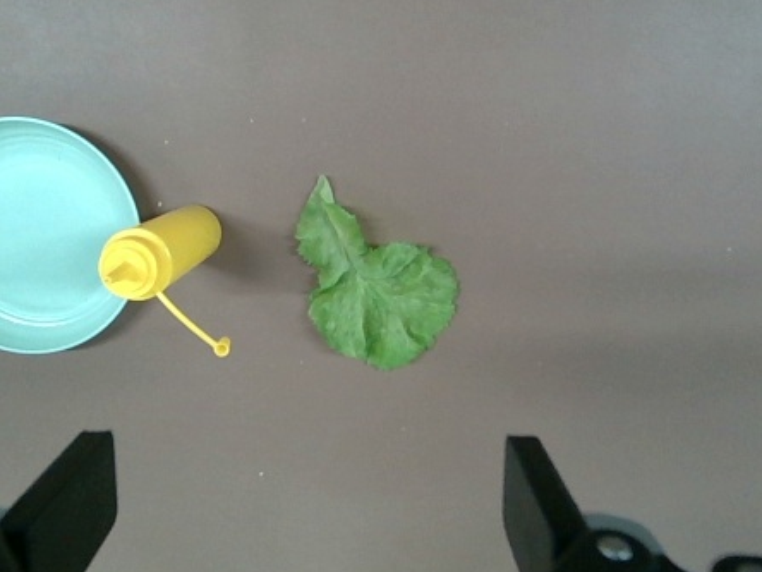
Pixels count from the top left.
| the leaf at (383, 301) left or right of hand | Right |
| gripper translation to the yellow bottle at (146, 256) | 4.7 inches left, 0.0 inches up and 9.9 inches forward |
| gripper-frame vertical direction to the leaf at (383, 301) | Down |
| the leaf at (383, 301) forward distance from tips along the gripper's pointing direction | 15.2 inches |
